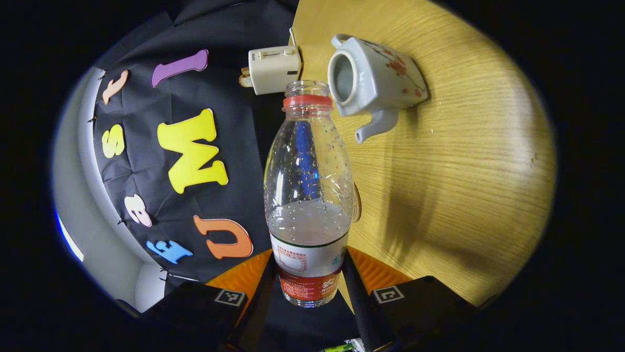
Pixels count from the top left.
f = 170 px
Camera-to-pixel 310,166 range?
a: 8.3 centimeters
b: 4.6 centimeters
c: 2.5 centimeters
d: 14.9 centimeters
a
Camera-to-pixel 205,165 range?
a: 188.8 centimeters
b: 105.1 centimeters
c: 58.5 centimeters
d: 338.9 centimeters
c
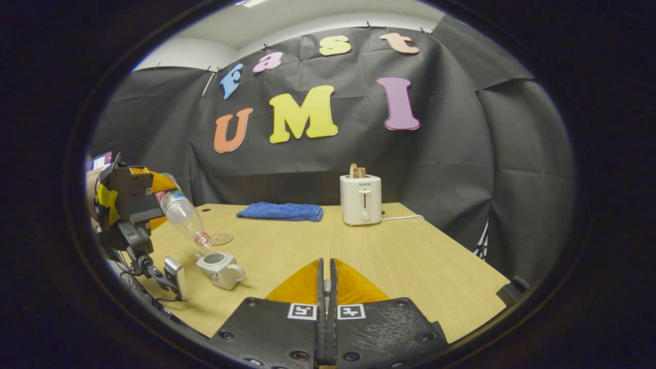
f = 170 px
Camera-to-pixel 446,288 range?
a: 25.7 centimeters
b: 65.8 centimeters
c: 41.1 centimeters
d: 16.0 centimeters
d
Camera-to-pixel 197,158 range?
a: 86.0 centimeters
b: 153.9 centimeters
a
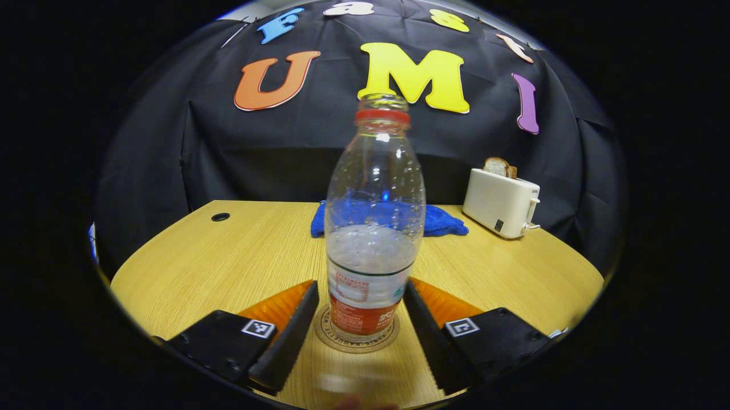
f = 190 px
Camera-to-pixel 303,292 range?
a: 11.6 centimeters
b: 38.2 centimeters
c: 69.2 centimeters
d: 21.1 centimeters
a
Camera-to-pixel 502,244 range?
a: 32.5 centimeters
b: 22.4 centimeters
a
